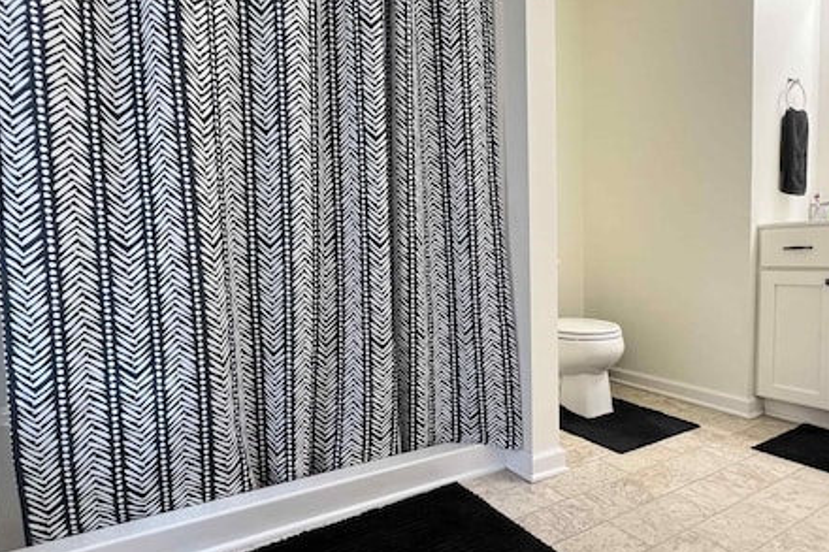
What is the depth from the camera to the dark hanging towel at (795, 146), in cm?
215.6
